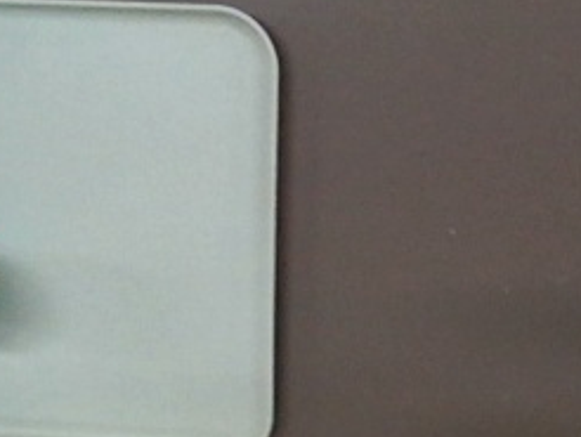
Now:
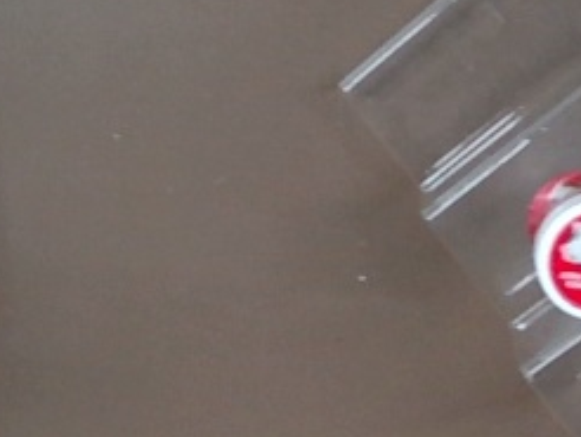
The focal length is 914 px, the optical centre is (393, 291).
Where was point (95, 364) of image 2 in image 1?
out of view
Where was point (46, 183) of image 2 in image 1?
[367, 280]
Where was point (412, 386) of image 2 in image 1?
out of view
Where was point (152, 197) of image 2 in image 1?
[484, 296]
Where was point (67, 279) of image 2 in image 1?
[379, 384]
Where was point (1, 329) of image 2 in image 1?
out of view
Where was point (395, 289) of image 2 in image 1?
out of view
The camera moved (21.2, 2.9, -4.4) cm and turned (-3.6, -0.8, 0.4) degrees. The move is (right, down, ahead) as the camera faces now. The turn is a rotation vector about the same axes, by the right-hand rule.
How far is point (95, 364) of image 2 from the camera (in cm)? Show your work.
Same point in image 1: out of view, so can't triangulate
Depth ≈ 60.6 cm
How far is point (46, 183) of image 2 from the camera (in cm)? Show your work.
Same point in image 1: (367, 280)
Lens distortion: small
Corrected for the turn = (367, 280) rotated by (3.6, 0.8, -0.4) degrees = (379, 223)
Parallax in x = 379 - 46 = 333 px
Pixels from centre = 379 - 393 = -14 px
Depth = (focal length × move right - pixels from centre × move ahead) / parallax = (914 × 21.2 - (-14) × (-4.4)) / 333 = (19376.8 - 61.6) / 333 = 19315.2 / 333 = 58.0 cm
